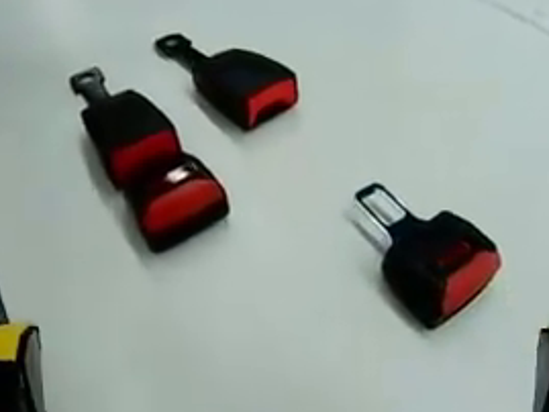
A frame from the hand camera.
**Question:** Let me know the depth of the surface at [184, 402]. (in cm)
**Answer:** The camera is 18.5 cm from the surface at [184, 402].

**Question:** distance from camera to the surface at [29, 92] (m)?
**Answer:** I'd say 0.338 m.

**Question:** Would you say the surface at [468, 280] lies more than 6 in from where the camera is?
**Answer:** Yes.

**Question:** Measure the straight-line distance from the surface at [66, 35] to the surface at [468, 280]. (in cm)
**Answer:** Close to 44.1 cm.

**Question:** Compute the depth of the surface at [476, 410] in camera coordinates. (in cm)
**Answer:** Roughly 18.2 cm.

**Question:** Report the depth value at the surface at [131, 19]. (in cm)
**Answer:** 42.1 cm.

